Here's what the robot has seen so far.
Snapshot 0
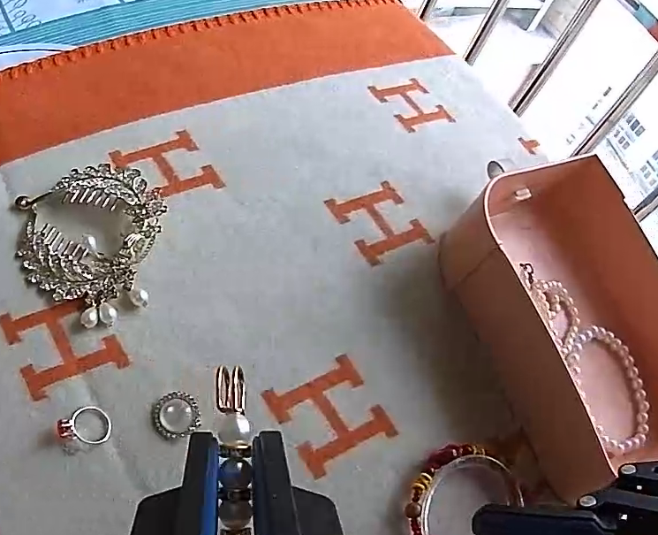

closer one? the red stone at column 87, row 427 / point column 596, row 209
the red stone at column 87, row 427
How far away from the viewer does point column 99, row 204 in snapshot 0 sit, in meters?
The camera is 0.247 metres from point column 99, row 204 in snapshot 0.
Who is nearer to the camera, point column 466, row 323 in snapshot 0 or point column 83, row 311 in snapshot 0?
Point column 83, row 311 in snapshot 0 is nearer.
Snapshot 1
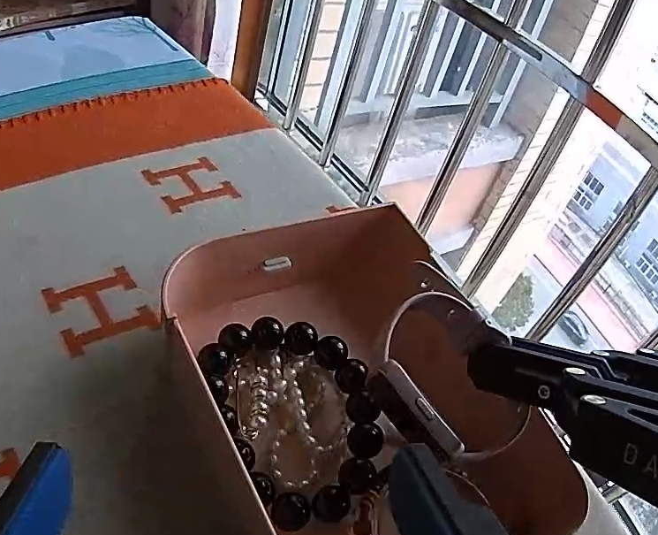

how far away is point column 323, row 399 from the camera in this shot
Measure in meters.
0.231 metres or so.
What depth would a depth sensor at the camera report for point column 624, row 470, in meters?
Somewhere near 0.117 metres.
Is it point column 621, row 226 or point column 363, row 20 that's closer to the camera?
The nearer one is point column 621, row 226.
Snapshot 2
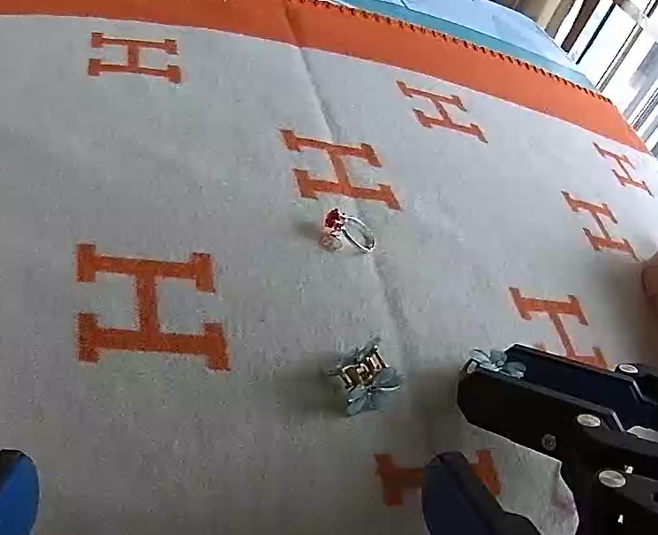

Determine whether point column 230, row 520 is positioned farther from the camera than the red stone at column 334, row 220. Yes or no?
No.
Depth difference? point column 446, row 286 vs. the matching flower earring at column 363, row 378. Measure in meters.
Roughly 0.051 metres.
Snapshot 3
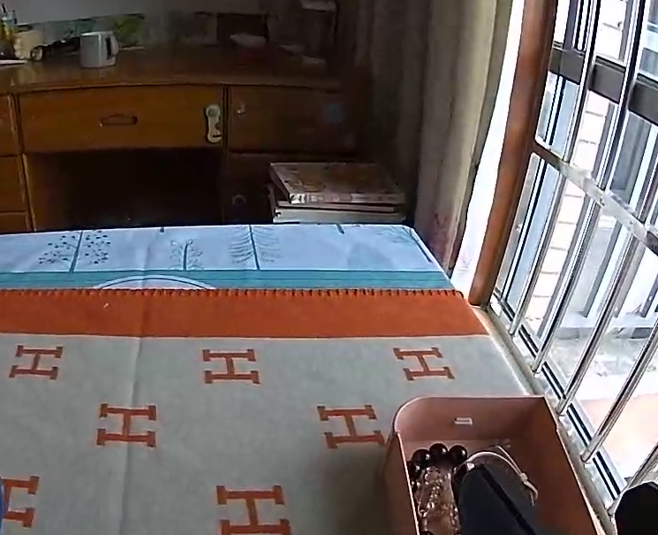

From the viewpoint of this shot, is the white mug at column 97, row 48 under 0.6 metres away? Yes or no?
No.
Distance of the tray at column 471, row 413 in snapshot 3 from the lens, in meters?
Close to 0.393 metres.
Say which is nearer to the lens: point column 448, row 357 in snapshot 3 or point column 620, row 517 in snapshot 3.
Point column 620, row 517 in snapshot 3 sits closer.
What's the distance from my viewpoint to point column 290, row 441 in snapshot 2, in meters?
It's about 0.151 metres away.
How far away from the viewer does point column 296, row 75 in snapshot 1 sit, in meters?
About 0.935 metres.
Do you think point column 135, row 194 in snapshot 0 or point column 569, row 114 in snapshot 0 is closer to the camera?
Should be point column 135, row 194 in snapshot 0.
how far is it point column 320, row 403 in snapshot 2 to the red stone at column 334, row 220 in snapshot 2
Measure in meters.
approx 0.071 metres
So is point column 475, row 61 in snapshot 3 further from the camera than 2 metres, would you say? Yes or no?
No.
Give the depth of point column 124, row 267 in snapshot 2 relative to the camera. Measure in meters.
0.167 metres, roughly.
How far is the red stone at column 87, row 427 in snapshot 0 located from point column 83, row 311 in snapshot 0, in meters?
I'd say 0.051 metres.
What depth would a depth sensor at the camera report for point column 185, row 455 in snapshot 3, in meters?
Depth: 0.365 metres.
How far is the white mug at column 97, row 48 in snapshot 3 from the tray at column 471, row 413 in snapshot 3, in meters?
They're about 1.210 metres apart.
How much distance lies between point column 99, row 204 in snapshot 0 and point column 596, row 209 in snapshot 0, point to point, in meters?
It's about 0.297 metres.
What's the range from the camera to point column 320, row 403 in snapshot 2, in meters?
Roughly 0.162 metres.
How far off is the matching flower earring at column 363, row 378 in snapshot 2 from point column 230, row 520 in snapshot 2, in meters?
Approximately 0.059 metres.
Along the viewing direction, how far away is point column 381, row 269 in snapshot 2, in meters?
It's about 0.207 metres away.
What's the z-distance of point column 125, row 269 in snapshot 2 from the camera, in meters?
I'd estimate 0.166 metres.
